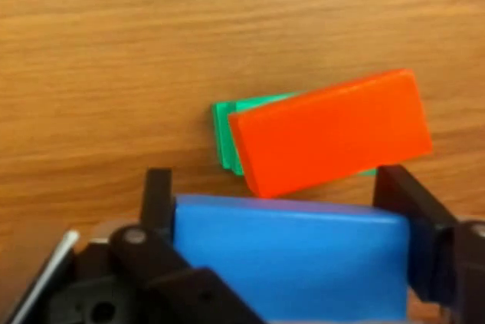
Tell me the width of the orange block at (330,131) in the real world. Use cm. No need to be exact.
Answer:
3 cm.
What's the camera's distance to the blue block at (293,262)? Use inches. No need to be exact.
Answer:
6 in.
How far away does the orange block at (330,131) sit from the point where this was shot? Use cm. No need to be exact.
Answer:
18 cm.
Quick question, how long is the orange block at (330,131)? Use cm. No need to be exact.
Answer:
6 cm.
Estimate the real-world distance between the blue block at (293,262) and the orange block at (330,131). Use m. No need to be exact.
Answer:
0.06 m.
